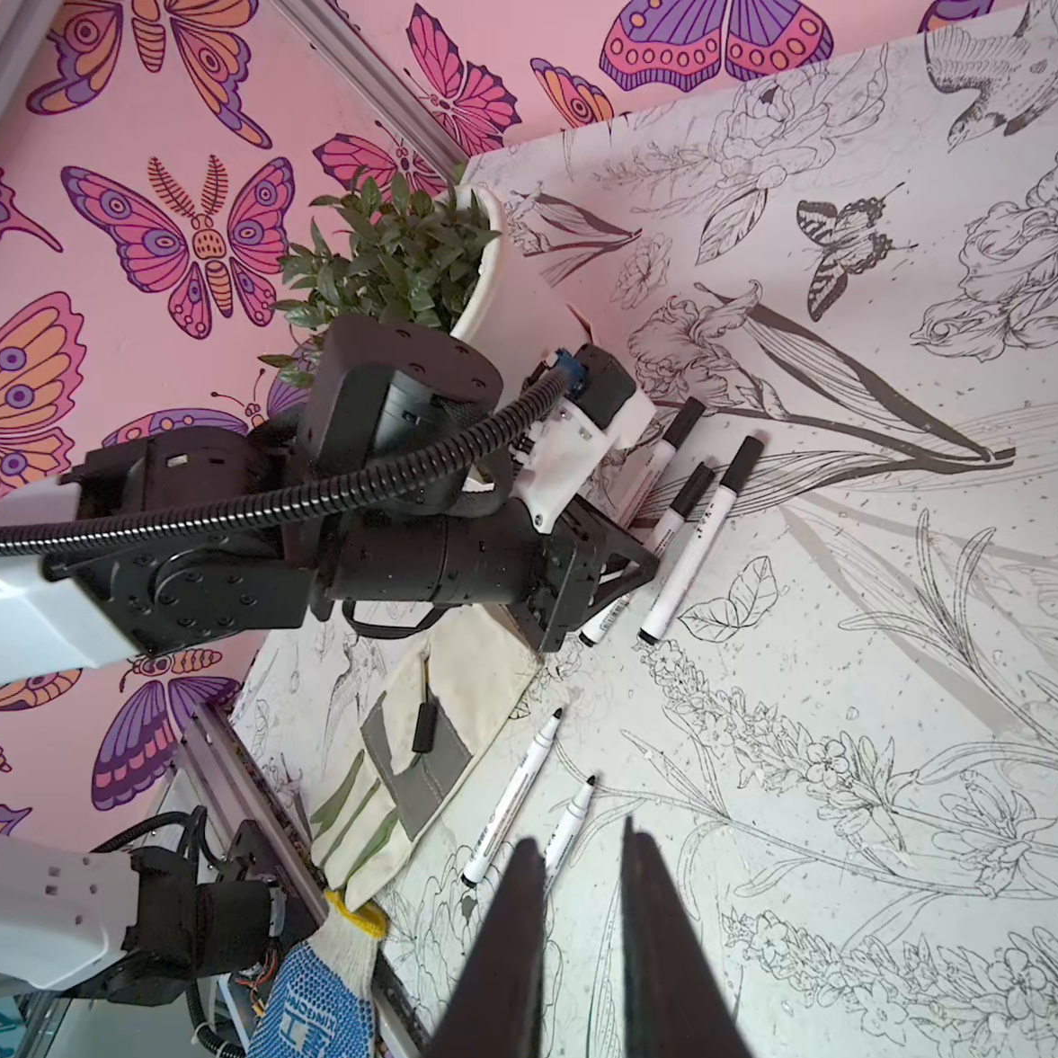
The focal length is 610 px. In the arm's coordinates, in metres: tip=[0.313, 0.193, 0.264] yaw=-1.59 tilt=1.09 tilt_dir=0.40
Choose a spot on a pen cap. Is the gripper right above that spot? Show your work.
Pen cap: at (746, 458)
Where the gripper would land: (912, 860)
Error right in the image ≈ -0.044 m
Error up in the image ≈ 0.212 m
Image right, in the arm's axes = (cos(yaw), sin(yaw)) = (cos(-1.59), sin(-1.59)) = (-0.019, -1.000)
Image up, in the arm's axes = (-sin(yaw), cos(yaw)) = (1.000, -0.019)
Move = error right × image right + error up × image up = -0.044 × (-0.019, -1.000) + 0.212 × (1.000, -0.019) = (0.213, 0.040) m
Goal = tip + move = (0.313, 0.193) + (0.213, 0.040) = (0.526, 0.233) m
Distance to move = √(0.213² + 0.040²) = 0.217 m
Lined up (within 0.02 m)? 0.217 ≥ 0.02, so no
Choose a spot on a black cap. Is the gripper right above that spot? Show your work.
Black cap: at (692, 410)
Where the gripper would land: (912, 860)
Error right in the image ≈ -0.074 m
Error up in the image ≈ 0.259 m
Image right, in the arm's axes = (cos(yaw), sin(yaw)) = (cos(-1.59), sin(-1.59)) = (-0.019, -1.000)
Image up, in the arm's axes = (-sin(yaw), cos(yaw)) = (1.000, -0.019)
Move = error right × image right + error up × image up = -0.074 × (-0.019, -1.000) + 0.259 × (1.000, -0.019) = (0.260, 0.069) m
Goal = tip + move = (0.313, 0.193) + (0.260, 0.069) = (0.573, 0.262) m
Distance to move = √(0.260² + 0.069²) = 0.269 m
Lined up (within 0.02 m)? 0.269 ≥ 0.02, so no
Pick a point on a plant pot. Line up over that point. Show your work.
Plant pot: at (518, 320)
Where the gripper would land: (912, 860)
Error right in the image ≈ -0.155 m
Error up in the image ≈ 0.313 m
Image right, in the arm's axes = (cos(yaw), sin(yaw)) = (cos(-1.59), sin(-1.59)) = (-0.019, -1.000)
Image up, in the arm's axes = (-sin(yaw), cos(yaw)) = (1.000, -0.019)
Move = error right × image right + error up × image up = -0.155 × (-0.019, -1.000) + 0.313 × (1.000, -0.019) = (0.316, 0.149) m
Goal = tip + move = (0.313, 0.193) + (0.316, 0.149) = (0.629, 0.342) m
Distance to move = √(0.316² + 0.149²) = 0.349 m
Lined up to begin with (within 0.02 m)? 0.349 ≥ 0.02, so no
